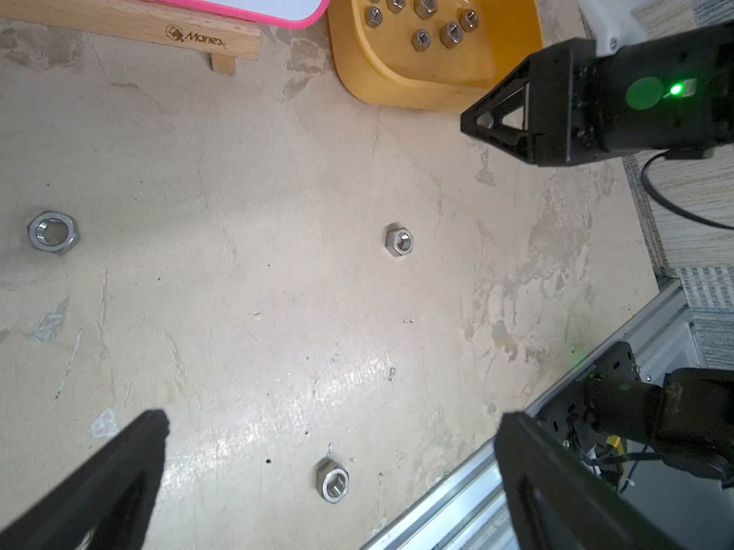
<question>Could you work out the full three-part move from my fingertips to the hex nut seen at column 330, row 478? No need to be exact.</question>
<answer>Left 0 inches, down 8 inches, forward 4 inches</answer>
